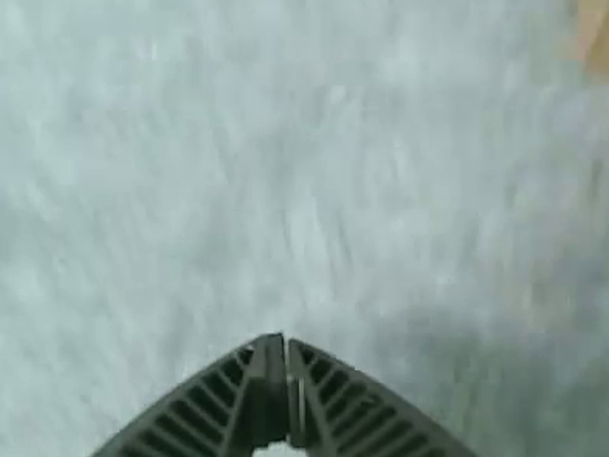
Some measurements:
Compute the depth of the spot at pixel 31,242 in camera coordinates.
22.2 cm
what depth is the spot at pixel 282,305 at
20.8 cm
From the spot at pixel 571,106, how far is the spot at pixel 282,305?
11.3 cm
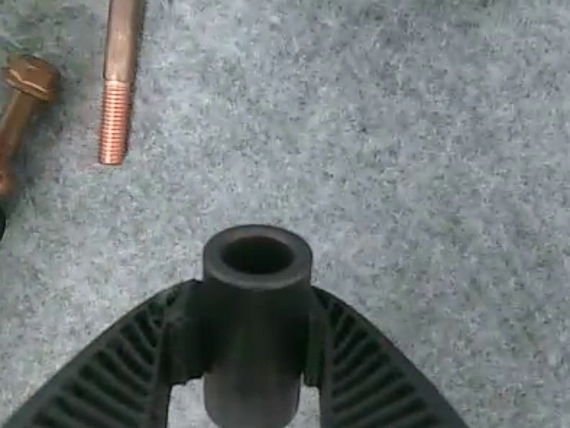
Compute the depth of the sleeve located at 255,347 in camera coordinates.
11.7 cm
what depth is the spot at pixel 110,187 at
23.9 cm
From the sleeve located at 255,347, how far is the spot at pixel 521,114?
14.5 cm
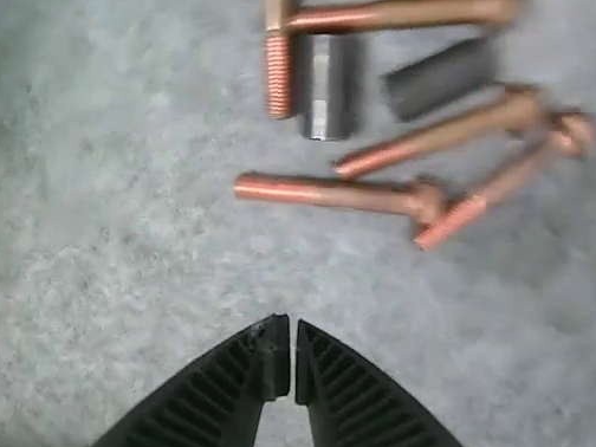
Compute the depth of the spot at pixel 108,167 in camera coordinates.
20.4 cm
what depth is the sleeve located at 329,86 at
19.6 cm
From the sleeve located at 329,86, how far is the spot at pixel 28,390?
17.5 cm
